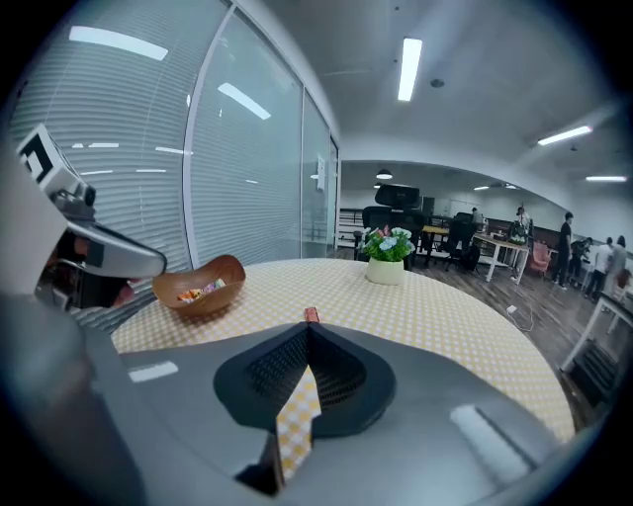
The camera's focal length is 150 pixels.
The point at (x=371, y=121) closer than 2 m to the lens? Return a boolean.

false

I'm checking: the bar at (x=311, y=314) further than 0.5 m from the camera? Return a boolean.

false

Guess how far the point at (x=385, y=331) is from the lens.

Looks like 0.26 m.

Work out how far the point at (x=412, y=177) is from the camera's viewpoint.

3.32 m, roughly.

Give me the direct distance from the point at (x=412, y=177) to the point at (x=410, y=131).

~1.31 m

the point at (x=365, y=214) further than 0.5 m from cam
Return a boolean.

true

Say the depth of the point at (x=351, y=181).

Looks like 4.07 m.

